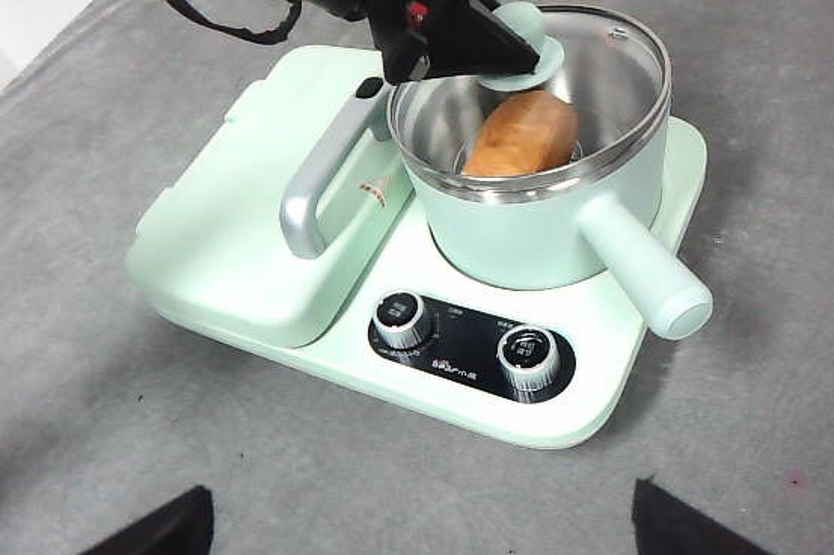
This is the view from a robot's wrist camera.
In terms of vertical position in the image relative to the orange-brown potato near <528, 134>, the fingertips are further down.
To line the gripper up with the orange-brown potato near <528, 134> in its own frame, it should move 5.8 cm to the right and 4.4 cm up.
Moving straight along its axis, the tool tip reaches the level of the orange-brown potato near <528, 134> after 28.6 cm.
